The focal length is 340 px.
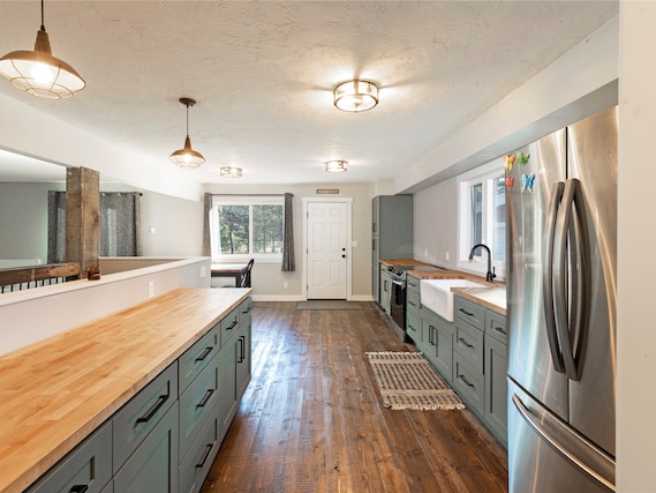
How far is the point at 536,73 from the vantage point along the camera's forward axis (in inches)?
83.4

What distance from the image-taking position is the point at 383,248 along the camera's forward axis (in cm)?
614

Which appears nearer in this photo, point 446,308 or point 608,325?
point 608,325

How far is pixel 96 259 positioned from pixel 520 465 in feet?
10.7

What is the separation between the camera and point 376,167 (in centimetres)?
527

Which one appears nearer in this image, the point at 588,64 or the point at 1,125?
the point at 588,64

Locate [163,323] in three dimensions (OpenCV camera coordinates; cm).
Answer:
(-90, 42, 186)

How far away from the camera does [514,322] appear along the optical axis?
5.44 ft

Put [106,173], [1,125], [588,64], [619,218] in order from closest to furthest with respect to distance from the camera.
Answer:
[619,218]
[588,64]
[1,125]
[106,173]

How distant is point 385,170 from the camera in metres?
5.45

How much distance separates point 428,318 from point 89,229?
3.23 meters

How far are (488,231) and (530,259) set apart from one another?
2.42m

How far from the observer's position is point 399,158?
15.1 feet

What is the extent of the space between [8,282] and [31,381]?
1.27 metres

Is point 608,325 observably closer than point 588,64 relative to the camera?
Yes

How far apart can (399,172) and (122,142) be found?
12.9ft

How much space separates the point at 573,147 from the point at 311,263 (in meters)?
5.93

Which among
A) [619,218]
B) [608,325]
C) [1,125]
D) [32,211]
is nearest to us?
[619,218]

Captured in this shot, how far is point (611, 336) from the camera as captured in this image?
44.0 inches

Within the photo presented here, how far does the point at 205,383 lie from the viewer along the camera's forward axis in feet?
5.70

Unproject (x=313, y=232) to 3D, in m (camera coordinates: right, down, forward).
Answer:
(-0.31, -0.29, 7.01)

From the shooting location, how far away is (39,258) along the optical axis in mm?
6157

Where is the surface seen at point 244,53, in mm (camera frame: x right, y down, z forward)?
(-470, -1087, 1917)
